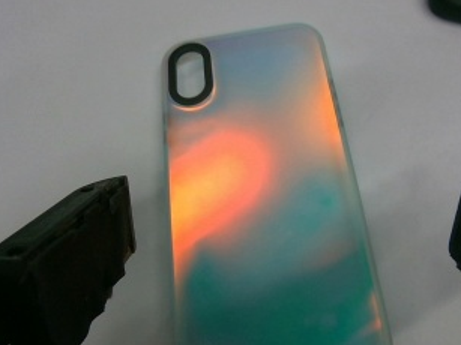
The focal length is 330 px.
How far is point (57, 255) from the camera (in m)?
0.062
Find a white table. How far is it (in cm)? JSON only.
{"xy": [33, 89], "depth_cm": 15.7}
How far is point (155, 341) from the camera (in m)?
0.120
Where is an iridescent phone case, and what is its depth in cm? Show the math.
Location: (274, 216)
Endpoints: (163, 226), (356, 185)
Apparent size = sqrt((356 - 163)^2 + (226 - 185)^2) = 197 px
Physical size: about 8.0 cm
Depth = focal length * physical size / apparent size = 330 * 8.0 / 197 = 13.4 cm
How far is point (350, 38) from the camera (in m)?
0.156
